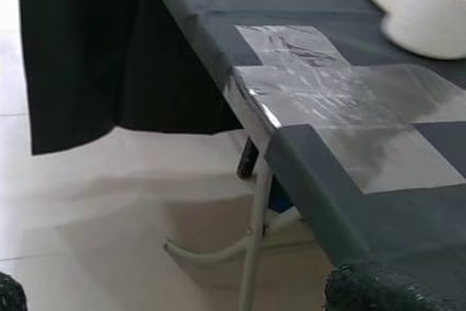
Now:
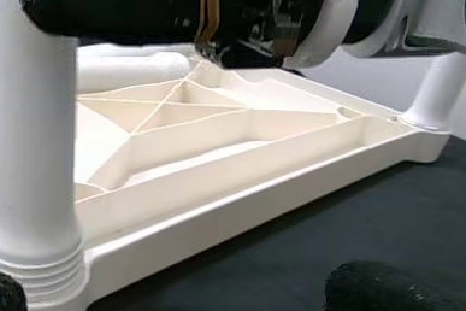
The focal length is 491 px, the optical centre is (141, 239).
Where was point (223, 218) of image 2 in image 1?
out of view
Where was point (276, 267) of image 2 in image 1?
out of view
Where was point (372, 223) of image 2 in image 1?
out of view
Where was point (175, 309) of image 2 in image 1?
out of view
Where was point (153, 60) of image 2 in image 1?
out of view
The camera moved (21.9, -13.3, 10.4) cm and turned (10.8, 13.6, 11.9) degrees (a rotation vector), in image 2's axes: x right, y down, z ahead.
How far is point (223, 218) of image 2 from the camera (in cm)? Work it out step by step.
Match in image 1: out of view, so can't triangulate
Depth by eye ≈ 31.3 cm
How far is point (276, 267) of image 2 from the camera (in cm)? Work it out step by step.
Match in image 1: out of view, so can't triangulate
Depth by eye ≈ 31.4 cm
